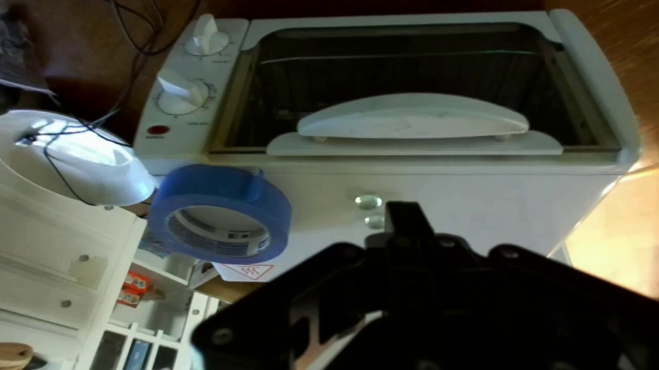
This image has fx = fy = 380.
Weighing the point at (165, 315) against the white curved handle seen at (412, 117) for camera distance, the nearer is the white curved handle seen at (412, 117).
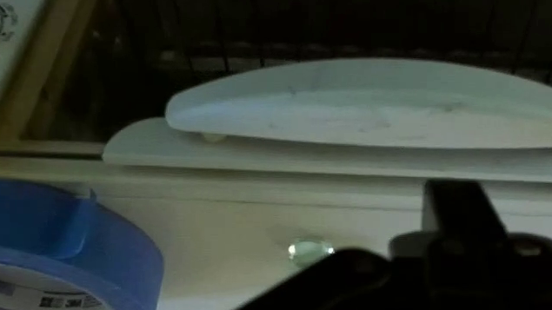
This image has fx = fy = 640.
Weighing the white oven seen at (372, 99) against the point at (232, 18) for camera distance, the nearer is the white oven seen at (372, 99).
